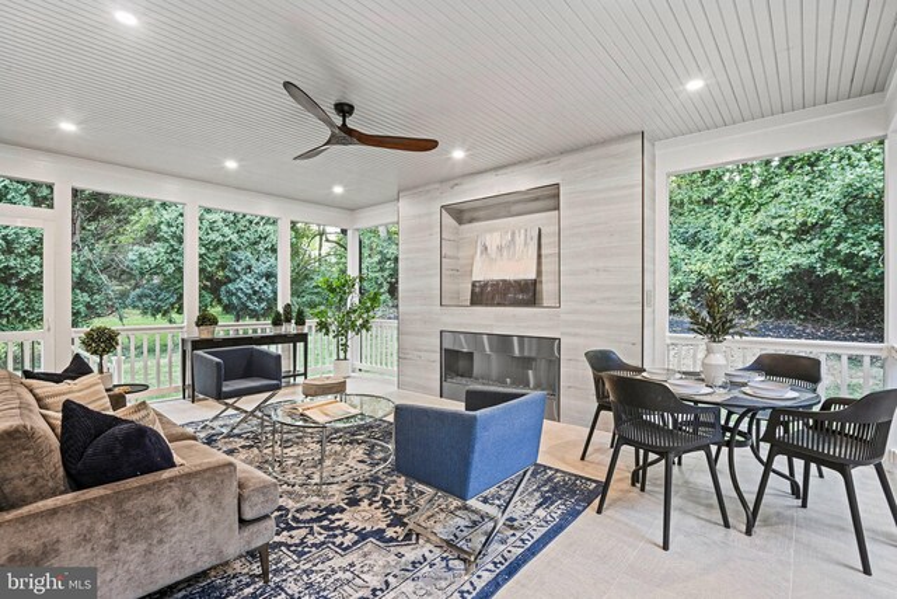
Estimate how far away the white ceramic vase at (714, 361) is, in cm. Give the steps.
Endpoints: (715, 341), (713, 387)
True span ≈ 28.4 cm
Span in pixels = sqrt((715 - 713)^2 + (387 - 341)^2) = 46 px
Focal length ≈ 430 px
Depth = focal length * true span / span in pixels = 430 * 28.4 / 46 = 265.5 cm
